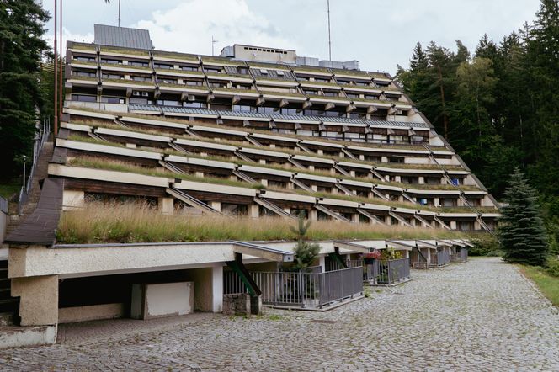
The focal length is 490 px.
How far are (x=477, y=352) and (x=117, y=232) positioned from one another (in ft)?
30.4

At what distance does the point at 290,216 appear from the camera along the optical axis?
3625 centimetres

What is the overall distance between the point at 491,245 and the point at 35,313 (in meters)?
57.4

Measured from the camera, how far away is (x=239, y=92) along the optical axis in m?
68.5

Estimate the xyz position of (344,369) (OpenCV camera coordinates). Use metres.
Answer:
(1.18, 3.34, 8.94)

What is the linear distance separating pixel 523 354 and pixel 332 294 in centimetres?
867

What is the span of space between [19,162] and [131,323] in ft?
108

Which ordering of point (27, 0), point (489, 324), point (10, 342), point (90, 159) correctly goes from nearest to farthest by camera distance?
point (10, 342), point (489, 324), point (90, 159), point (27, 0)

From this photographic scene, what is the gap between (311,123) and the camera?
69062 millimetres

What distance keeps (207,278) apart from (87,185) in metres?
15.3

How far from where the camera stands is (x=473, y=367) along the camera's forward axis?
9.27 meters

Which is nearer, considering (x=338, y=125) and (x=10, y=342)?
(x=10, y=342)

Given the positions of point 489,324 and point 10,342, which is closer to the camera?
point 10,342

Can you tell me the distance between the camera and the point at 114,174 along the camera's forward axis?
28938mm

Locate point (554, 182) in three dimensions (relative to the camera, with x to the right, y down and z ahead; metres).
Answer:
(36.50, -0.50, 65.38)

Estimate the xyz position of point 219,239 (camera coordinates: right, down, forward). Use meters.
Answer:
(-2.06, 1.83, 16.88)

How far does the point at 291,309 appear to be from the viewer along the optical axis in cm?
1728

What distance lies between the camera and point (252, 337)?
12.0 m

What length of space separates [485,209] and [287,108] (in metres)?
30.9

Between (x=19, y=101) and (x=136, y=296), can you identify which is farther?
(x=19, y=101)

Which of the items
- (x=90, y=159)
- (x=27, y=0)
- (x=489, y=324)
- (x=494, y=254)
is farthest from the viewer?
(x=494, y=254)

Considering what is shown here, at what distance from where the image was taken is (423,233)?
44.7 m

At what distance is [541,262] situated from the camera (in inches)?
1678
